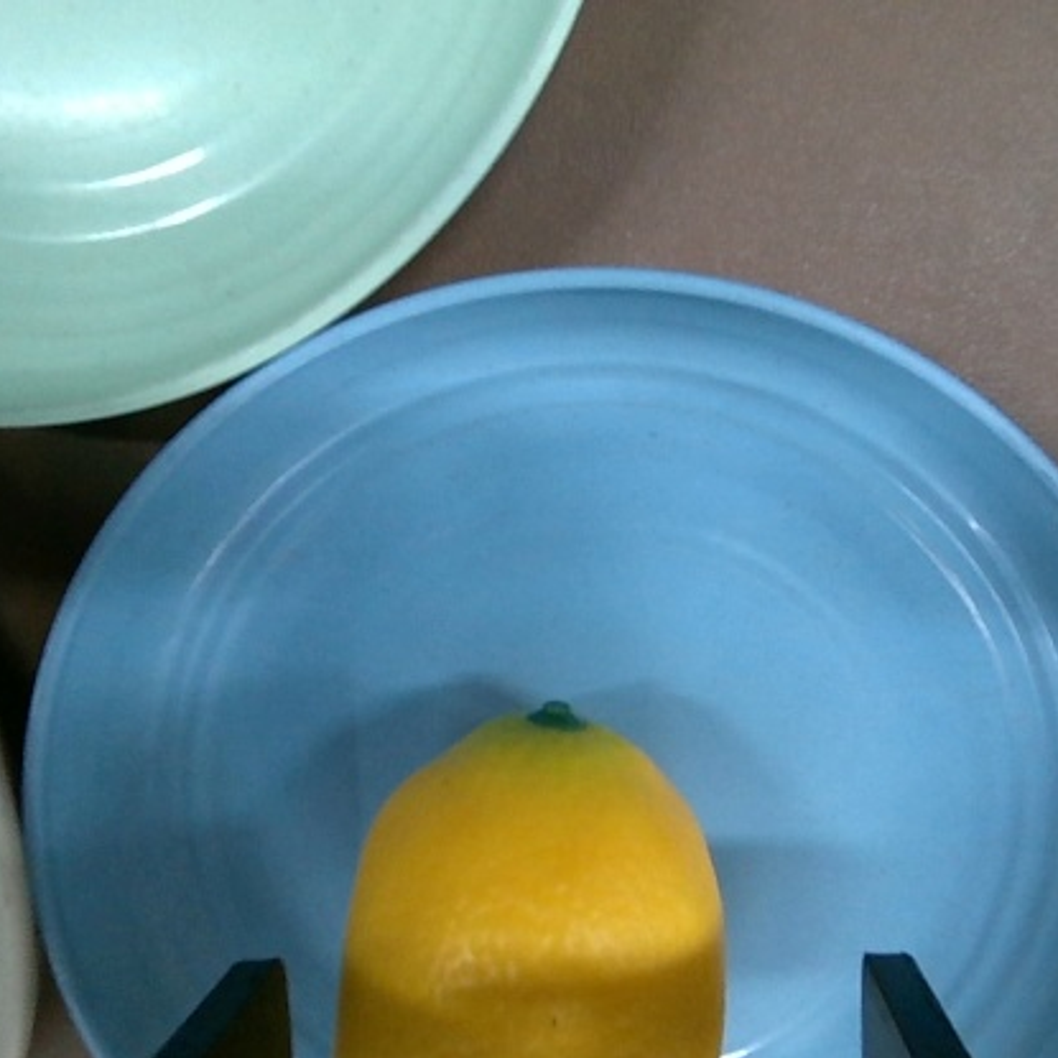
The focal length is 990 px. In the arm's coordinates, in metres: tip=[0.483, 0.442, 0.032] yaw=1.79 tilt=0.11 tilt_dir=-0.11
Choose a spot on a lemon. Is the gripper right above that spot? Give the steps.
Lemon: at (529, 1026)
Spot straight below the gripper: (576, 975)
Error right in the image ≈ -0.003 m
Error up in the image ≈ 0.016 m (measured parallel to the ground, though from here the point appears below the landing spot)
Image right, in the arm's axes = (cos(yaw), sin(yaw)) = (cos(1.79), sin(1.79)) = (-0.217, 0.976)
Image up, in the arm's axes = (-sin(yaw), cos(yaw)) = (-0.976, -0.217)
Move = error right × image right + error up × image up = -0.003 × (-0.217, 0.976) + 0.016 × (-0.976, -0.217) = (-0.015, -0.006) m
Target = tip + move = (0.483, 0.442) + (-0.015, -0.006) = (0.468, 0.436) m
Length of the move = √((-0.015)² + (-0.006)²) = 0.016 m
Lined up (within 0.02 m)? 0.016 < 0.02, so yes
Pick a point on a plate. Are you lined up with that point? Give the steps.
Plate: at (689, 508)
Spot straight below the gripper: (576, 975)
Error right in the image ≈ 0.019 m
Error up in the image ≈ 0.076 m
Image right, in the arm's axes = (cos(yaw), sin(yaw)) = (cos(1.79), sin(1.79)) = (-0.217, 0.976)
Image up, in the arm's axes = (-sin(yaw), cos(yaw)) = (-0.976, -0.217)
Move = error right × image right + error up × image up = 0.019 × (-0.217, 0.976) + 0.076 × (-0.976, -0.217) = (-0.078, 0.002) m
Target = tip + move = (0.483, 0.442) + (-0.078, 0.002) = (0.405, 0.444) m
Length of the move = √((-0.078)² + 0.002²) = 0.078 m
Lined up (within 0.02 m)? 0.078 ≥ 0.02, so no
